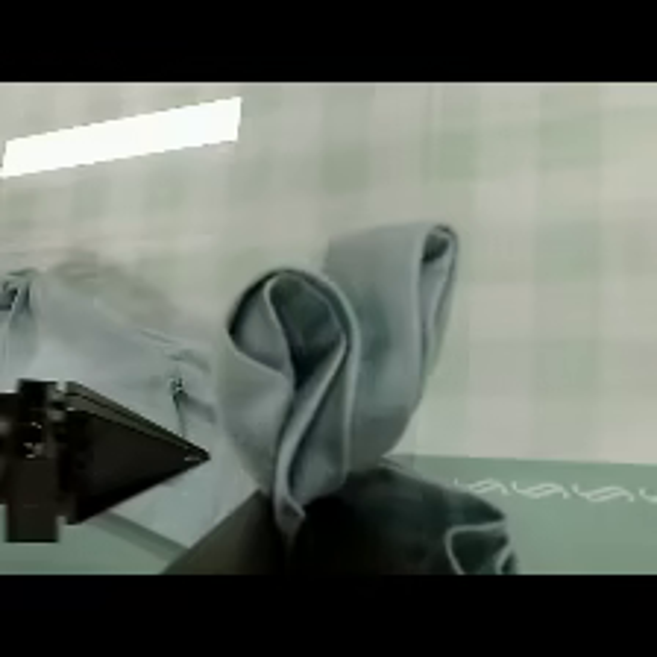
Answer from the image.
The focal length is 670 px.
Find the distance between pixel (544, 467) and pixel (230, 192).
(A) 12.4 inches
(B) 26.9 inches
A
What distance separates pixel (71, 212) from pixel (48, 247)?
(A) 3.2 inches
(B) 1.5 inches
B
Is pixel (71, 212) in front of pixel (576, 344), as seen from the camera?
(A) Yes
(B) No
B
Say the depth of pixel (48, 247).
(A) 83.2 inches
(B) 44.7 inches
(C) 154.8 inches
(D) 24.0 inches
D
Check which of pixel (230, 192) and pixel (599, 382) is farther from the camera.
(A) pixel (599, 382)
(B) pixel (230, 192)
B
